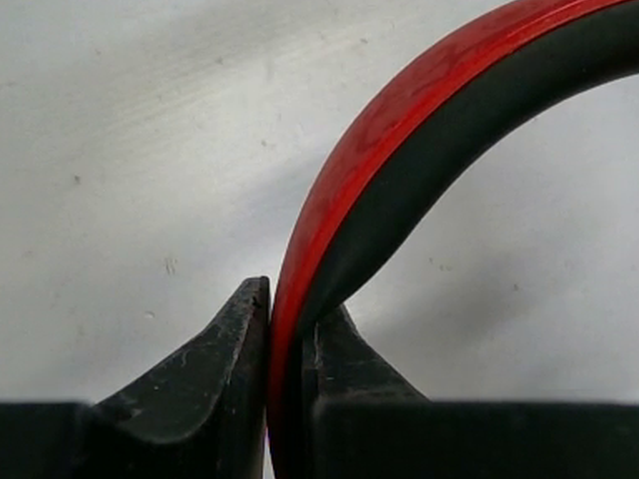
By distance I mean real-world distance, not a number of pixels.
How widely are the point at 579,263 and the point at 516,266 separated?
1.23 inches

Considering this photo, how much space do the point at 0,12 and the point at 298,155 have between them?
11.5cm

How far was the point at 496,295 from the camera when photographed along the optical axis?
277 mm

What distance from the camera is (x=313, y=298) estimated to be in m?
0.110

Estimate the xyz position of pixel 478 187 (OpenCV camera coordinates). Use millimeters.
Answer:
(66, -22, 271)

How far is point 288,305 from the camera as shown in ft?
0.362

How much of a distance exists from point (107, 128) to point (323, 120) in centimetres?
8.0

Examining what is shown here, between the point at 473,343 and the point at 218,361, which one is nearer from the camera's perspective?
the point at 218,361

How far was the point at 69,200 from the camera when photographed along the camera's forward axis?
0.755ft

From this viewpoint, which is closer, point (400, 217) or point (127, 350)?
point (400, 217)

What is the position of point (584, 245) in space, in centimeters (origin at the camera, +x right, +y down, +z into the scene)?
(11.6, 0.2, 28.6)

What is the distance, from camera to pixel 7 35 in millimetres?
221

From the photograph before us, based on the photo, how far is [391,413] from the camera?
3.4cm

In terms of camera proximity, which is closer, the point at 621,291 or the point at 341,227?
the point at 341,227

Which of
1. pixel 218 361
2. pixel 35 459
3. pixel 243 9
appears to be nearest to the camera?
pixel 35 459

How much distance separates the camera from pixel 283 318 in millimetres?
112

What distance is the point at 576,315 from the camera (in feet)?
0.944

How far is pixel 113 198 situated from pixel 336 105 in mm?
91

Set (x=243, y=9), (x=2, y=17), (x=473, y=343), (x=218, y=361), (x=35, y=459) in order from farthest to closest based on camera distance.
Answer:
(x=473, y=343)
(x=243, y=9)
(x=2, y=17)
(x=218, y=361)
(x=35, y=459)

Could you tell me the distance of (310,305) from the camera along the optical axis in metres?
0.110

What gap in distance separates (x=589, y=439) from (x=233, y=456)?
0.170ft

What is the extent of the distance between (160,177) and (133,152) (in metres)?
0.013

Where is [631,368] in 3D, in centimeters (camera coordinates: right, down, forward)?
(14.2, 5.8, 29.7)
